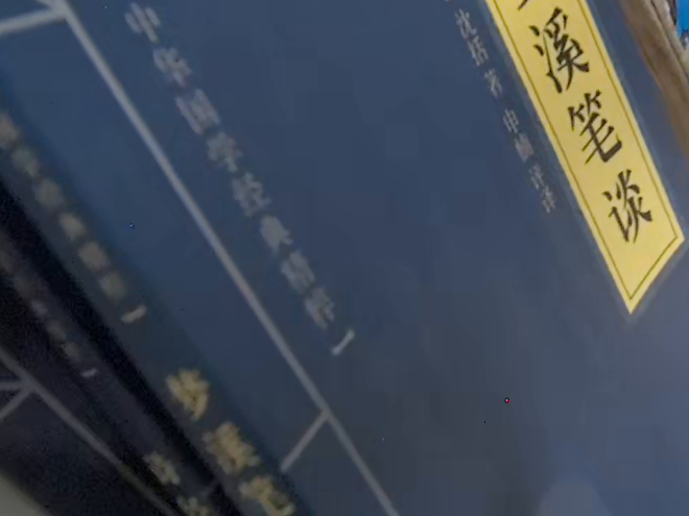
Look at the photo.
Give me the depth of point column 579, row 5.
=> Relative to the camera, point column 579, row 5 sits at a depth of 151 mm.
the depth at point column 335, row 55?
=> The depth at point column 335, row 55 is 108 mm.
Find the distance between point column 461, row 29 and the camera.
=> Point column 461, row 29 is at a depth of 127 mm.
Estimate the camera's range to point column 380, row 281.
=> Point column 380, row 281 is at a depth of 105 mm.
